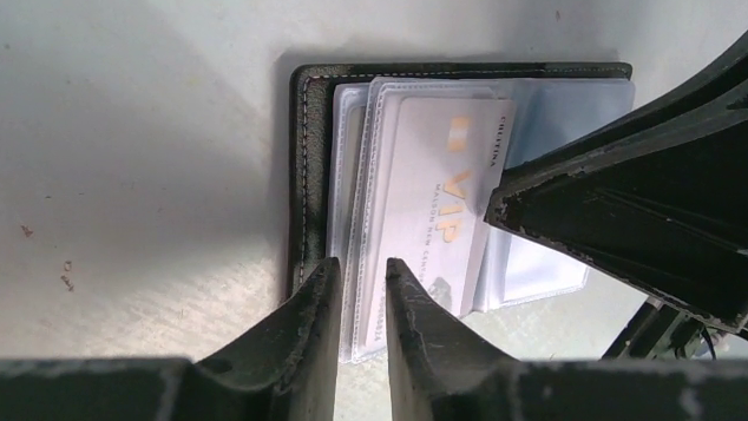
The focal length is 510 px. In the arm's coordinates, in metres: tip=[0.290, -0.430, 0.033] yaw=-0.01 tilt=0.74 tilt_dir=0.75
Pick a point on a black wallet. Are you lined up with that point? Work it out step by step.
Black wallet: pixel (317, 79)
Going straight down, the gripper lands at: (341, 253)
Offset right in the image ≈ -0.004 m
Offset up in the image ≈ 0.053 m
Image right, in the arm's axes = (cos(yaw), sin(yaw)) = (cos(-0.01), sin(-0.01)) = (1.000, -0.010)
Image up, in the arm's axes = (-sin(yaw), cos(yaw)) = (0.010, 1.000)
Move = offset right × image right + offset up × image up = -0.004 × (1.000, -0.010) + 0.053 × (0.010, 1.000) = (-0.003, 0.053) m
New position = tip + move = (0.290, -0.430) + (-0.003, 0.053) = (0.287, -0.377) m
Length of the move = √((-0.003)² + 0.053²) = 0.053 m
Lined up (within 0.02 m)? 0.053 ≥ 0.02, so no
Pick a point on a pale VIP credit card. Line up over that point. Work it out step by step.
Pale VIP credit card: pixel (453, 130)
Going straight down, the gripper lands at: (341, 253)
Offset right in the image ≈ 0.040 m
Offset up in the image ≈ 0.035 m
Image right, in the arm's axes = (cos(yaw), sin(yaw)) = (cos(-0.01), sin(-0.01)) = (1.000, -0.010)
Image up, in the arm's axes = (-sin(yaw), cos(yaw)) = (0.010, 1.000)
Move = offset right × image right + offset up × image up = 0.040 × (1.000, -0.010) + 0.035 × (0.010, 1.000) = (0.040, 0.035) m
New position = tip + move = (0.290, -0.430) + (0.040, 0.035) = (0.330, -0.395) m
Length of the move = √(0.040² + 0.035²) = 0.053 m
Lined up to begin with (within 0.02 m)? 0.053 ≥ 0.02, so no
